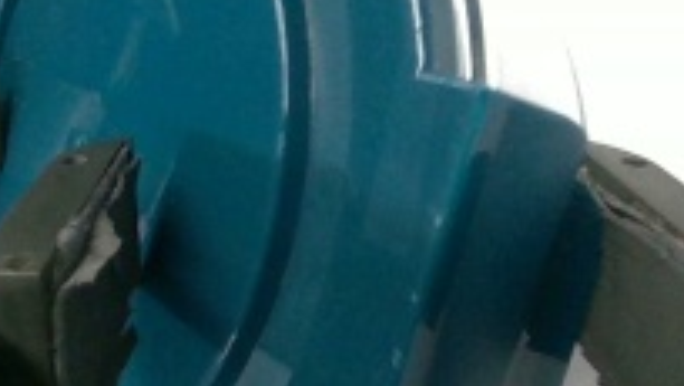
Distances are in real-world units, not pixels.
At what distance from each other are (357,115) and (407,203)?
0.011 meters

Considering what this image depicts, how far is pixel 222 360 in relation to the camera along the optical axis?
0.080 metres

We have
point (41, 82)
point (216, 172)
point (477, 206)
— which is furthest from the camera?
point (41, 82)

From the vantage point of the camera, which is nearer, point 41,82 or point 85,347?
point 85,347

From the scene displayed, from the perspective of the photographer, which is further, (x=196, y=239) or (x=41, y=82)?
(x=41, y=82)

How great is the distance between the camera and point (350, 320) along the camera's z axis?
0.229 ft

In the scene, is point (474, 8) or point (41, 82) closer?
point (474, 8)

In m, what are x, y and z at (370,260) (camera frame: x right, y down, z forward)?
(0.003, 0.006, 0.069)

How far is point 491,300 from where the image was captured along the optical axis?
70 millimetres

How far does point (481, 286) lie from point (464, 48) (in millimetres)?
22

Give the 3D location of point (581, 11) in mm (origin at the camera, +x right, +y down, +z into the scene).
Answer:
(51, -39, 159)

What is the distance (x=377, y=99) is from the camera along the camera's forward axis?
0.069m

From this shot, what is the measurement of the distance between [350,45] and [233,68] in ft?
0.058

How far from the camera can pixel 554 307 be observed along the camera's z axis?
8.6 cm

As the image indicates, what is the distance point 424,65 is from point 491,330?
0.026 metres

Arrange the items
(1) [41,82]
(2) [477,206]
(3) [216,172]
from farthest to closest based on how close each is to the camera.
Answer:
(1) [41,82] > (3) [216,172] > (2) [477,206]

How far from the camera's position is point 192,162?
0.088 meters

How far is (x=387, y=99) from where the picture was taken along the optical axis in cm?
6.8

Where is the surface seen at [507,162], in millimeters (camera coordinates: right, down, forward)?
(14, -3, 65)

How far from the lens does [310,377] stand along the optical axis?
0.240 feet

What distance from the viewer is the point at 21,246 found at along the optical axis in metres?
0.065
